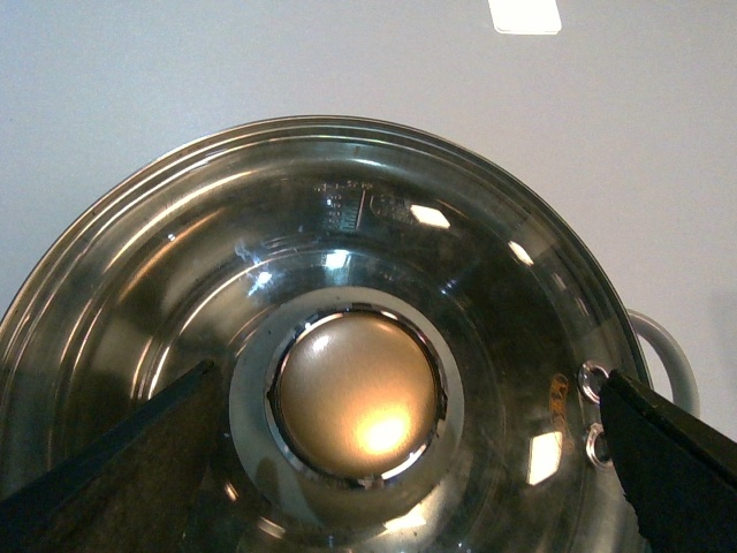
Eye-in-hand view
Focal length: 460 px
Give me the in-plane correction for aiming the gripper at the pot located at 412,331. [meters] right 0.001 m; up 0.007 m
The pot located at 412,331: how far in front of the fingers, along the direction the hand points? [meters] 0.009 m
